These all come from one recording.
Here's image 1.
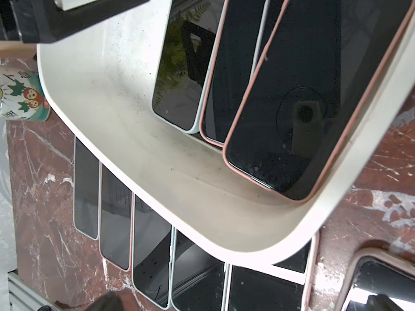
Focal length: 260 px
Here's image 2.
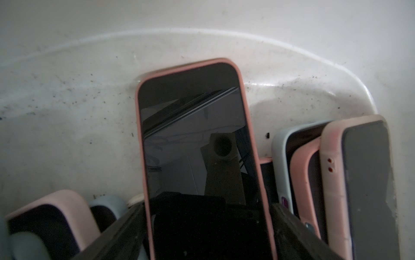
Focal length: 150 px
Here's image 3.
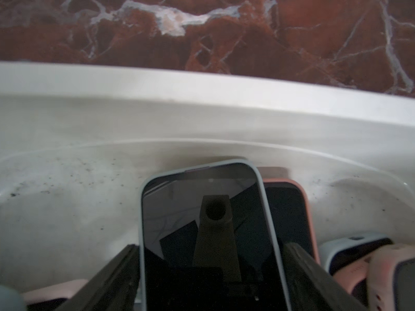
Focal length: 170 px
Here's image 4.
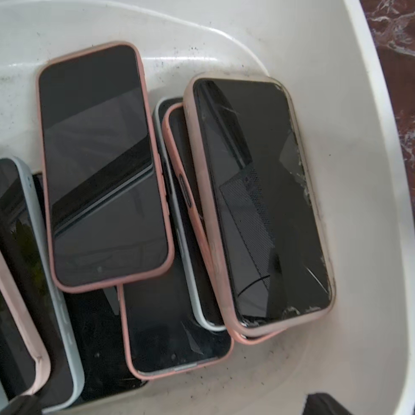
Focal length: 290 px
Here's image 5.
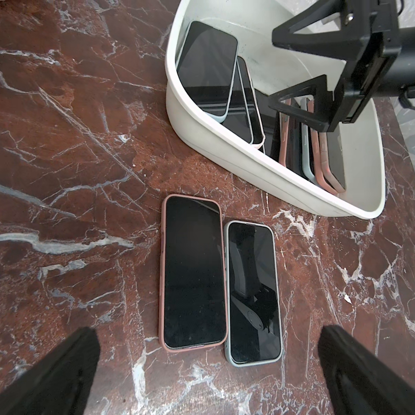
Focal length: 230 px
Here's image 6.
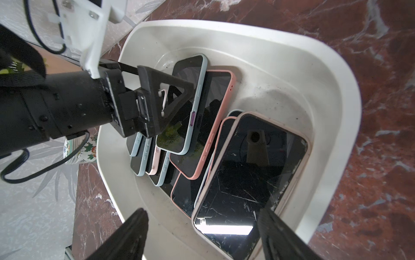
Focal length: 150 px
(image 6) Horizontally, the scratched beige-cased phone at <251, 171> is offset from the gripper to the right.
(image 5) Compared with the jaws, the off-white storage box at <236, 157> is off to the right.
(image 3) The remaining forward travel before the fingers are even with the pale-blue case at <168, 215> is 9 millimetres.
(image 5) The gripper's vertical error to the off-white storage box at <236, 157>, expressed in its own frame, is 14 millimetres up.
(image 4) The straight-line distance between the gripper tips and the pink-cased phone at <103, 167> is 133 millimetres.
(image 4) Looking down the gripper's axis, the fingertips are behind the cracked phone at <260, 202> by 111 millimetres.
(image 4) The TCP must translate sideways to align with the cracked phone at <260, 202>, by 56 millimetres right.
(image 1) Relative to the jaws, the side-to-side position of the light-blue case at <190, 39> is 51 millimetres left.
